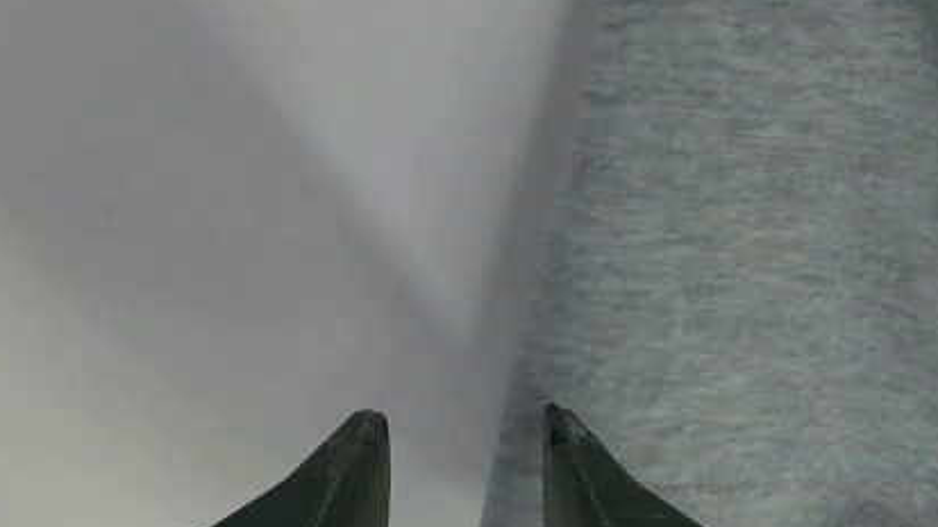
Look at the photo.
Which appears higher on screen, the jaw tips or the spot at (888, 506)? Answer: The jaw tips.
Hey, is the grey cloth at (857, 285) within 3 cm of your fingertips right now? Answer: No.
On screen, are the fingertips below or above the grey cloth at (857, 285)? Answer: Below.
